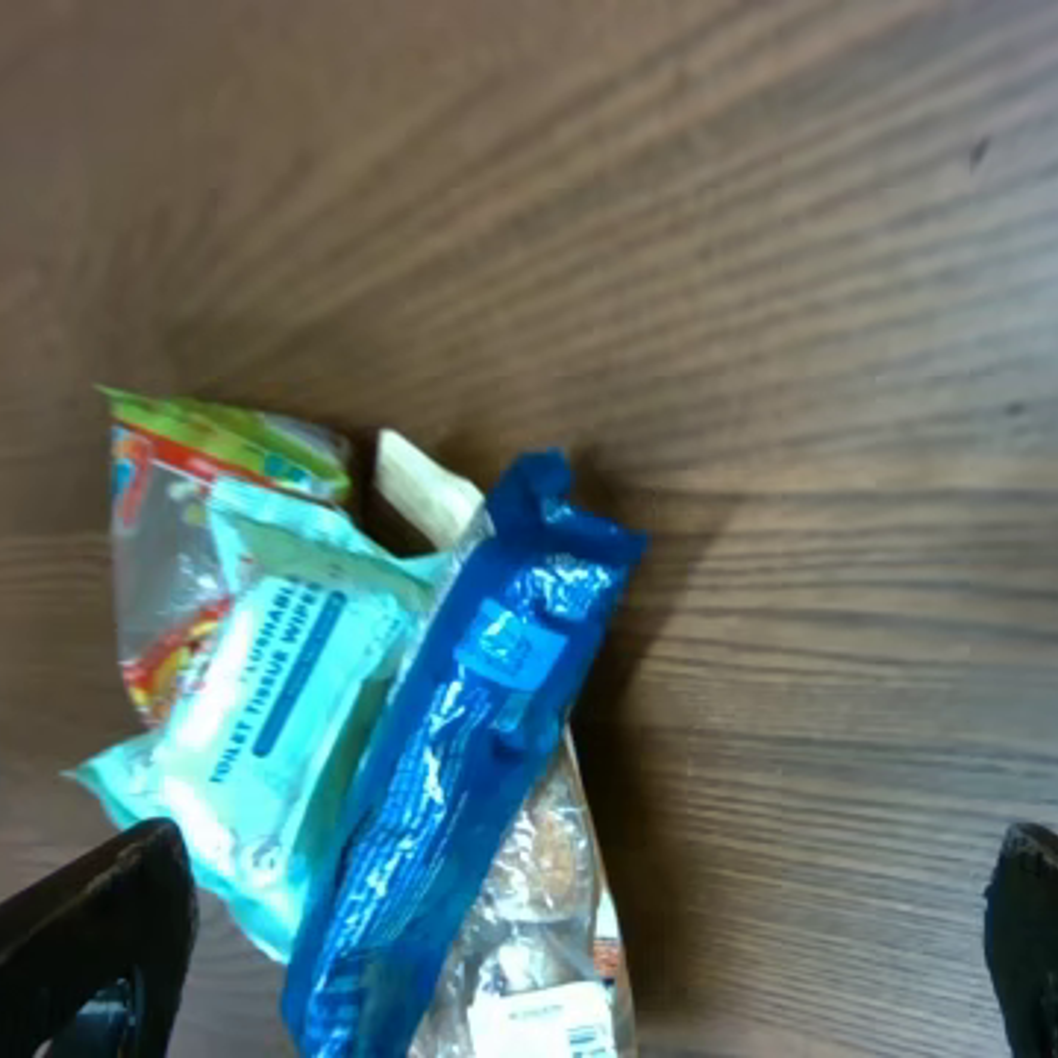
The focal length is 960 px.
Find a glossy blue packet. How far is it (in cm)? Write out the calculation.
Position in the image: (465, 739)
Opposite edges: (378, 729), (524, 799)
Span in the image = sqrt((524 - 378)^2 + (799 - 729)^2) = 162 px
Actual span ≈ 4.2 cm
Depth = focal length * actual span / span in the image = 960 * 4.2 / 162 = 24.9 cm
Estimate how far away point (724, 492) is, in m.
0.256
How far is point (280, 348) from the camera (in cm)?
34.5
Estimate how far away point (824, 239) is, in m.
0.230
